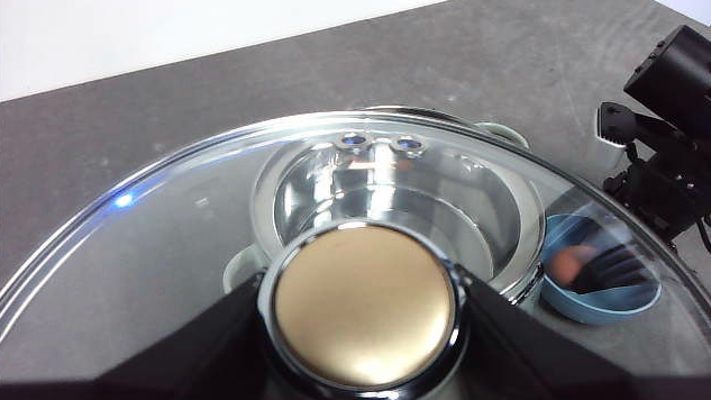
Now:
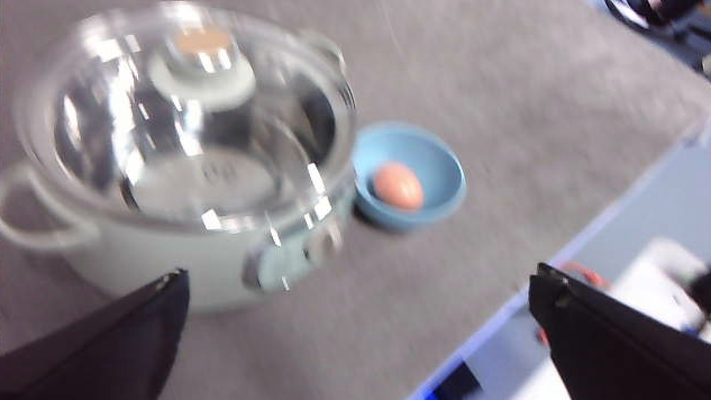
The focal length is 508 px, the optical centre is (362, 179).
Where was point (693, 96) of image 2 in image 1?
out of view
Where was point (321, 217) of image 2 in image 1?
hidden
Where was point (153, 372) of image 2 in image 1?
on the gripper
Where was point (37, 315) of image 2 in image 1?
hidden
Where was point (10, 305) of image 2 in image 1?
hidden
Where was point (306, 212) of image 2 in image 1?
hidden
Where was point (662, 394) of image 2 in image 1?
on the gripper
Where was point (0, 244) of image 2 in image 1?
hidden
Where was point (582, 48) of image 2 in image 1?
out of view
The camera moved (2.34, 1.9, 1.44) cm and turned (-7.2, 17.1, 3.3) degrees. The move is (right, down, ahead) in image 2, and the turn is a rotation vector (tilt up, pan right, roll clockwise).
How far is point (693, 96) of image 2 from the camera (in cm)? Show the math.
Same point in image 1: out of view, so can't triangulate
Depth ≈ 78.6 cm
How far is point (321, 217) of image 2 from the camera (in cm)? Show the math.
Same point in image 1: hidden, so can't triangulate
Depth ≈ 35.2 cm
